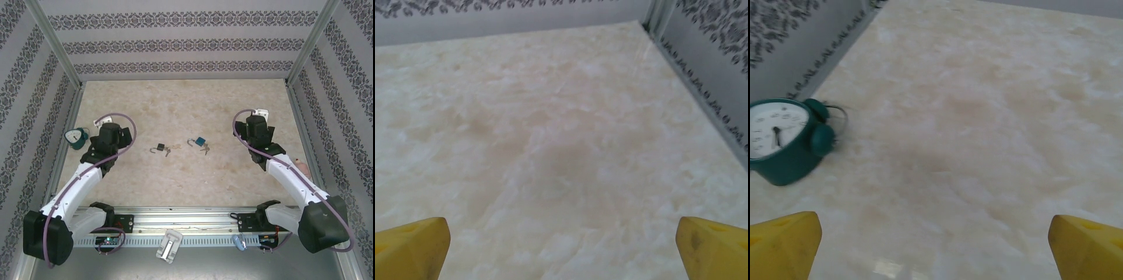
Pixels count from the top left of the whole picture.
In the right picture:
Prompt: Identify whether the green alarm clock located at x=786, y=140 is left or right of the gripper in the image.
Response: left

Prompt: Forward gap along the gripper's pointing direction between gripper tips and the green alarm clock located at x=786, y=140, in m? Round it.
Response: 0.14 m

